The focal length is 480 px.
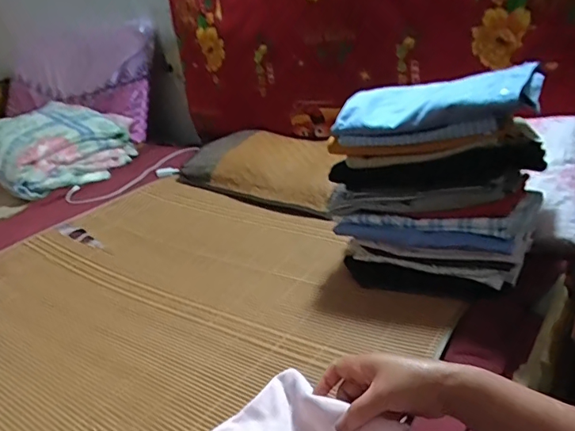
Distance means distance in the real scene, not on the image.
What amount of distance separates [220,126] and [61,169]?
544 millimetres

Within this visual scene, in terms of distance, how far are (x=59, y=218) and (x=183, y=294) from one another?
612mm

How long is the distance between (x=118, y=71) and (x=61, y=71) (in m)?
0.410

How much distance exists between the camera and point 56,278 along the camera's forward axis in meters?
1.000

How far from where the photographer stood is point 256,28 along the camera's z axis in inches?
57.70

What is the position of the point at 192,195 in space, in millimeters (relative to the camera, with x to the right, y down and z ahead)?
(-262, -56, 1333)

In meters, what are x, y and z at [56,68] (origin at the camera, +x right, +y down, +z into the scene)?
(-1.011, -0.643, 2.106)

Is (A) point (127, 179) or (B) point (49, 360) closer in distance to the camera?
(B) point (49, 360)

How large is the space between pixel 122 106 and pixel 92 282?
1037 millimetres

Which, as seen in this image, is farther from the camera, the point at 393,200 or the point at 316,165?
the point at 316,165

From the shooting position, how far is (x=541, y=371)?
24.70 inches

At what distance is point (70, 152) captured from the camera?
5.045ft

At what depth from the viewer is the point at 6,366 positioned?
75.7 centimetres

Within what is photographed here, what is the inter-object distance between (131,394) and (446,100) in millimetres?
604

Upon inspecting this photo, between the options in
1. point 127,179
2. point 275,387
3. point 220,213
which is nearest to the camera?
point 275,387

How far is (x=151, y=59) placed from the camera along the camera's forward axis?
73.31 inches

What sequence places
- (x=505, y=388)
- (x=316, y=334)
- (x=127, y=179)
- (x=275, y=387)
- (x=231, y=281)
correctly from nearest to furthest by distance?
(x=505, y=388)
(x=275, y=387)
(x=316, y=334)
(x=231, y=281)
(x=127, y=179)

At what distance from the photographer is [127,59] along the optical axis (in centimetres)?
189.3

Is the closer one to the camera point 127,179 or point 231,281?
point 231,281

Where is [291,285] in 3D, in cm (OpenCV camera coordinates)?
(0.7, 12.9, 88.5)

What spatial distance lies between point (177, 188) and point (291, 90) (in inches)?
18.06

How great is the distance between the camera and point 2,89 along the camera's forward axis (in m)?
2.381

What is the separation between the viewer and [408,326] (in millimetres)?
694
